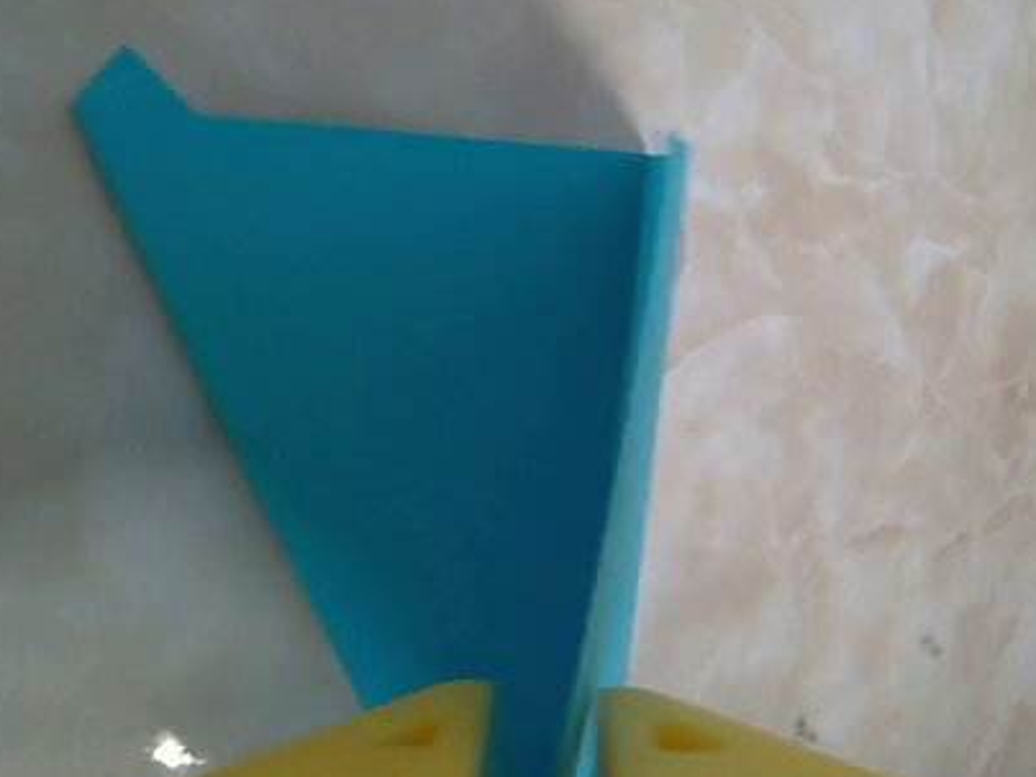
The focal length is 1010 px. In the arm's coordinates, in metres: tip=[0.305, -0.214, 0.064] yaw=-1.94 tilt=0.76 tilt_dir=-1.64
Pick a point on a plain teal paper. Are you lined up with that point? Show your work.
Plain teal paper: at (416, 319)
Going straight down, the gripper lands at: (284, 559)
Gap right in the image ~ 0.019 m
Gap up in the image ~ 0.030 m
Image right, in the arm's axes = (cos(yaw), sin(yaw)) = (cos(-1.94), sin(-1.94)) = (-0.361, -0.933)
Image up, in the arm's axes = (-sin(yaw), cos(yaw)) = (0.933, -0.361)
Move = gap right * image right + gap up * image up = 0.019 * (-0.361, -0.933) + 0.030 * (0.933, -0.361) = (0.021, -0.029) m
Goal = tip + move = (0.305, -0.214) + (0.021, -0.029) = (0.326, -0.243) m
Distance to move = sqrt(0.021**2 + (-0.029)**2) = 0.036 m
Lined up (within 0.02 m)? 0.036 >= 0.02, so no
